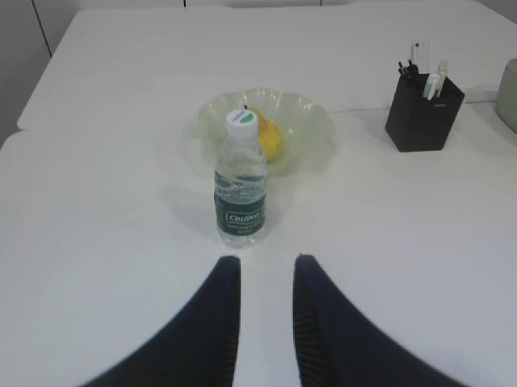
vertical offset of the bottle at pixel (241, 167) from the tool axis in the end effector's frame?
6.0 cm down.

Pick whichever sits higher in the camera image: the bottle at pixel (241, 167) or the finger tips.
The bottle at pixel (241, 167).

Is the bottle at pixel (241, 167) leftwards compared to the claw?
Yes.

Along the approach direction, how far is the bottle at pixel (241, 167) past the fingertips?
28.3 cm.

